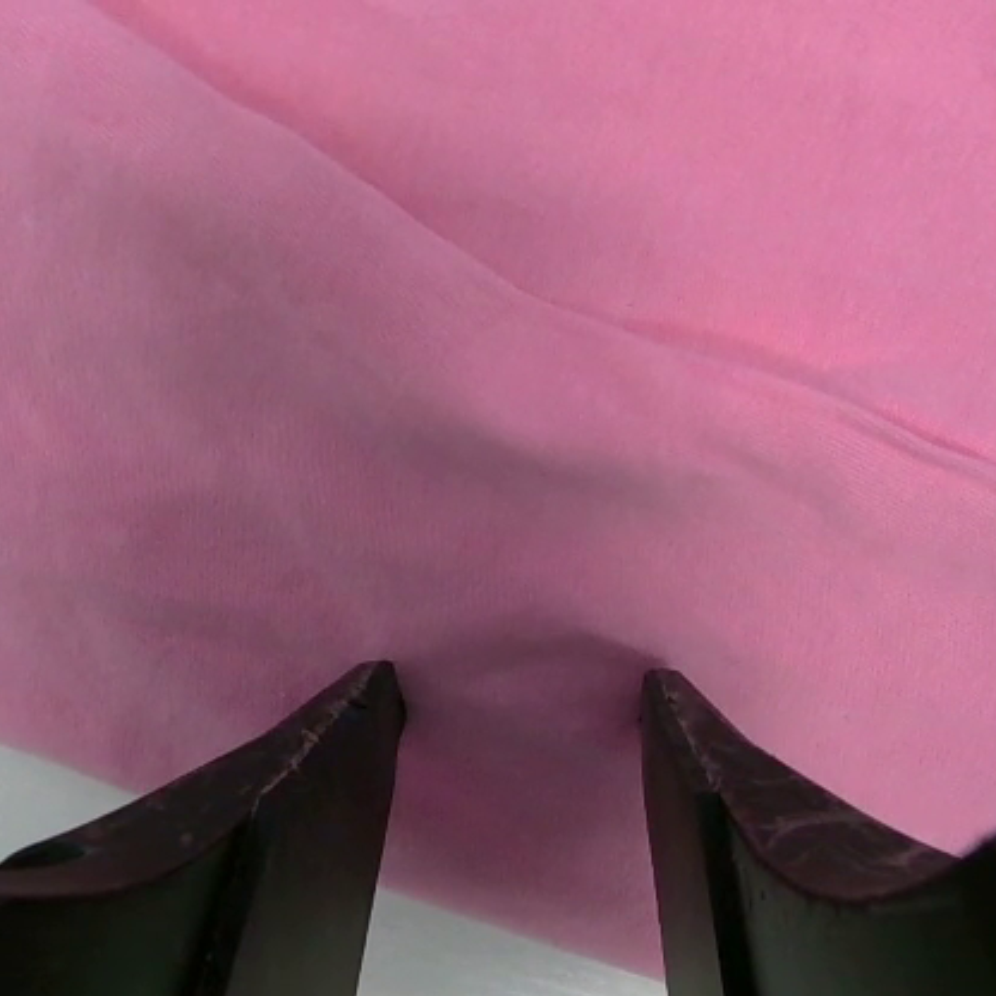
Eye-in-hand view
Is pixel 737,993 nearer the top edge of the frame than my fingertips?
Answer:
no
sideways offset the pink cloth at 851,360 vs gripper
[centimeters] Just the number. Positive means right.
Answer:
5.0
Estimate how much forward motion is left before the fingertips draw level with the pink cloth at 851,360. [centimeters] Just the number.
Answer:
3.4
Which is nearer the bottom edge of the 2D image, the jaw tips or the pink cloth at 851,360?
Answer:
the jaw tips
